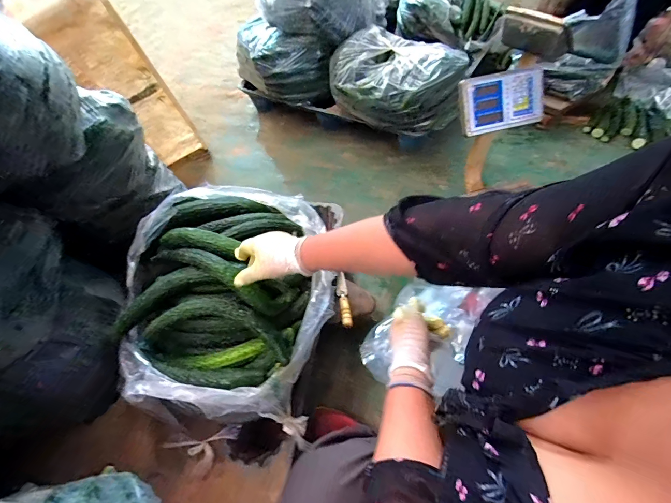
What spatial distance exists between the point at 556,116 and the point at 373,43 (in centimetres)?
85.9

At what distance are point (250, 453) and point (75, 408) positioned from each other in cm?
39.1

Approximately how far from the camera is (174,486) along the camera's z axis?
23.44 inches

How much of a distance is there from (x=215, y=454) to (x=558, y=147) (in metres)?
1.611

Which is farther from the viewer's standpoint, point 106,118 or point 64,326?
point 106,118

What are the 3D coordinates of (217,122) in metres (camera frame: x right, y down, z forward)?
(-0.638, -0.696, 1.670)

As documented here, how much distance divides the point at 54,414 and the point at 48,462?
0.291 ft

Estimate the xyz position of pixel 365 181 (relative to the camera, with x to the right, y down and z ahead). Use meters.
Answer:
(0.114, -0.263, 1.157)

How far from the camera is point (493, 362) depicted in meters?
0.237

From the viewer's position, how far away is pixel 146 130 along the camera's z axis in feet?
4.058

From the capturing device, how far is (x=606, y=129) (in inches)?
50.47

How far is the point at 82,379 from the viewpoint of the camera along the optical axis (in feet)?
2.201

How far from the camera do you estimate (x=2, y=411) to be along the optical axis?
580mm

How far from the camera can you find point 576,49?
126.9 centimetres

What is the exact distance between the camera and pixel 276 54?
1243mm

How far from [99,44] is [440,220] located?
1.272 m

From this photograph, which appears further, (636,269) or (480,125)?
(480,125)

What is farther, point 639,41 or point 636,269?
point 639,41

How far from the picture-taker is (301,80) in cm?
128.8

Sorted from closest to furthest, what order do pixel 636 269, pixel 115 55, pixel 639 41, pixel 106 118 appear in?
1. pixel 636 269
2. pixel 106 118
3. pixel 115 55
4. pixel 639 41

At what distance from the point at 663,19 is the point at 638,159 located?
2117 millimetres

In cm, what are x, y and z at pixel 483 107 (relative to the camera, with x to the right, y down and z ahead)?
(41.7, -40.6, 86.8)

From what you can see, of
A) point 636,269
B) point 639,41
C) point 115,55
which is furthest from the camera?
point 639,41
